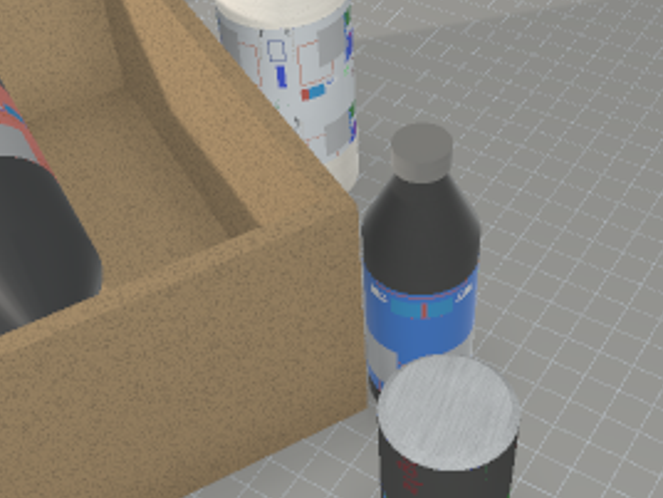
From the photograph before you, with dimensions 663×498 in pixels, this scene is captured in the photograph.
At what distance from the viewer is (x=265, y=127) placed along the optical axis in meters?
0.548

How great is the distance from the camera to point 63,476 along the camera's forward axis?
52.1cm

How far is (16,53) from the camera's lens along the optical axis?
795mm

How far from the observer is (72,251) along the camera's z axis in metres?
0.580

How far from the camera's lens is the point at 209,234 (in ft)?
2.406

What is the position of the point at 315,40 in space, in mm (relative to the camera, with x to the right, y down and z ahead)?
(-11, -130, 650)

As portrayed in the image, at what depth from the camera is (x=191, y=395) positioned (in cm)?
53.2

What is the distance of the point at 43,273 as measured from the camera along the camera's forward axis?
56.1 centimetres

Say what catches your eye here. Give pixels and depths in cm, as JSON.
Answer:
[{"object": "bottle", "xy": [419, 258], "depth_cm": 52.0}]

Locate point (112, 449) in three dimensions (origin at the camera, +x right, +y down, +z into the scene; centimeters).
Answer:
(-11.5, 10.5, 52.7)

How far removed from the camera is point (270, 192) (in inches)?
23.13
